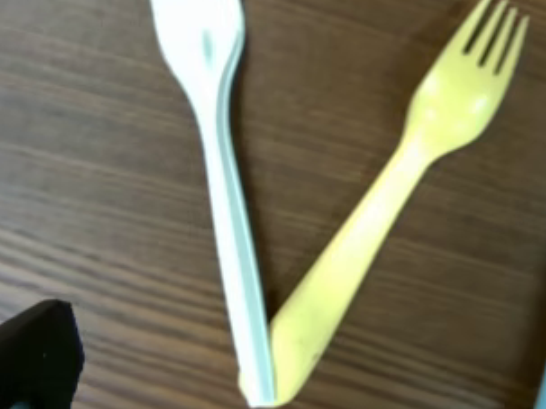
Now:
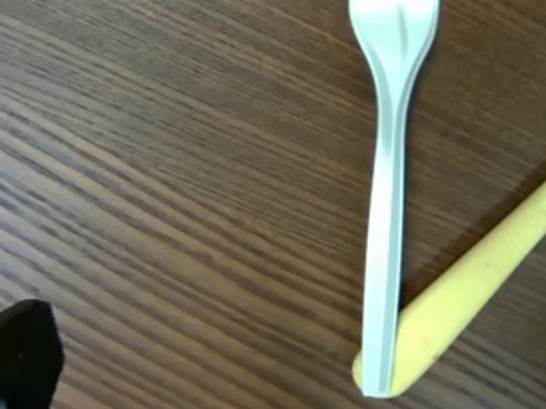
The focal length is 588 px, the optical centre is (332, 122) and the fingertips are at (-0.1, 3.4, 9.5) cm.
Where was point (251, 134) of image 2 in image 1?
[92, 171]
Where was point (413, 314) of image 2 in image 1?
[283, 320]
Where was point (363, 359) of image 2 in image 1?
[242, 373]
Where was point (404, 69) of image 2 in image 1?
[217, 84]
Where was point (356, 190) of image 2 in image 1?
[204, 207]
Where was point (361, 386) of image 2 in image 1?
[247, 399]
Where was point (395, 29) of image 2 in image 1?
[200, 48]
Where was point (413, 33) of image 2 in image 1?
[218, 49]
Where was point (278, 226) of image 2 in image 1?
[138, 255]
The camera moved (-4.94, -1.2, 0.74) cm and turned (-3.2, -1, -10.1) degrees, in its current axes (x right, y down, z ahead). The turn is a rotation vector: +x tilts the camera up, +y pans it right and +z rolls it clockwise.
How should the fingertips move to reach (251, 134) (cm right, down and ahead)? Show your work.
Match in image 1: (92, 171)
Lens distortion: small
With the camera's turn undone = (92, 171) rotated by (3.2, 1, 10.1) degrees = (102, 96)
Disparity in x = 102 − 251 = -149 px
Pixels from centre = 102 − 332 = -230 px
Depth = (focal length × move right − pixels from centre × move ahead) ÷ disparity = (588 × (-4.94) − (-230) × 0.74) ÷ (-149) = (-2904.72 − (-170.2)) ÷ (-149) = -2734.52 ÷ (-149) = 18.4 cm
Right of the camera = (x − centre x) × depth ÷ focal length = (251 − 332) × 18.4 ÷ 588 = -2.5 cm
Down from the camera = (y − centre y) × depth ÷ focal length = (134 − 122) × 18.4 ÷ 588 = 0.4 cm
Offset = (right, down, depth) − fingertips = (-2.5, 0.4, 18.4) − (-0.1, 3.4, 9.5) = (-2.4, -3.0, 8.9) cm
Between the fingers? no
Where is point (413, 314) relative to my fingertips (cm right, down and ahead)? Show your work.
Match in image 1: (283, 320)
Lens distortion: small
With the camera's turn undone = (283, 320) rotated by (3.2, 1, 10.1) degrees = (264, 273)
Disparity in x = 264 − 413 = -149 px
Pixels from centre = 264 − 332 = -68 px
Depth = (focal length × move right − pixels from centre × move ahead) ÷ disparity = (588 × (-4.94) − (-68) × 0.74) ÷ (-149) = (-2904.72 − (-50.32)) ÷ (-149) = -2854.4 ÷ (-149) = 19.2 cm
Right of the camera = (x − centre x) × depth ÷ focal length = (413 − 332) × 19.2 ÷ 588 = 2.6 cm
Down from the camera = (y − centre y) × depth ÷ focal length = (314 − 122) × 19.2 ÷ 588 = 6.3 cm
Offset = (right, down, depth) − fingertips = (2.6, 6.3, 19.2) − (-0.1, 3.4, 9.5) = (2.7, 2.9, 9.7) cm
Between the fingers? no
